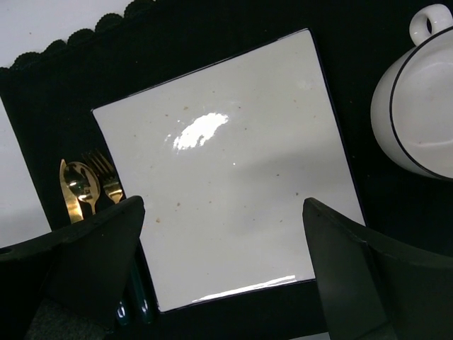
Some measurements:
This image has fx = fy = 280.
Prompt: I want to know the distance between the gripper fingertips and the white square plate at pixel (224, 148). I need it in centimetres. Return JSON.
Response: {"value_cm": 11.5}

